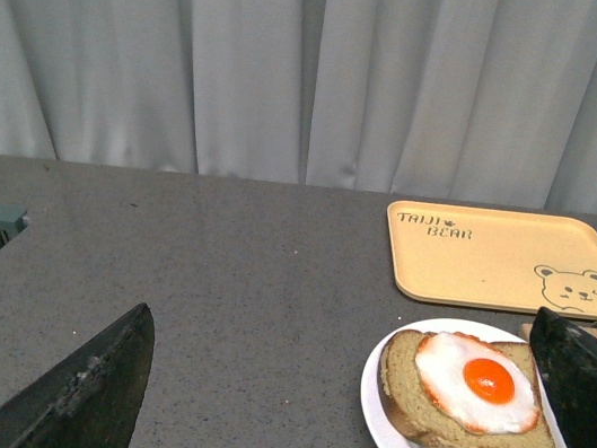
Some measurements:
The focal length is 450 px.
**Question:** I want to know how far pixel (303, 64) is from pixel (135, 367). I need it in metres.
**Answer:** About 0.640 metres

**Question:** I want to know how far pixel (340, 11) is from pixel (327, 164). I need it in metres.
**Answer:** About 0.225 metres

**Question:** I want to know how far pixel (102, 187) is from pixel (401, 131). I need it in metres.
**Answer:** About 0.480 metres

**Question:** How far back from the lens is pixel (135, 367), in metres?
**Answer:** About 0.086 metres

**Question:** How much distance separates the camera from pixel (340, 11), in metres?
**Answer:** About 0.606 metres

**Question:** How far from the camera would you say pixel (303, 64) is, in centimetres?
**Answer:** About 67.0 centimetres

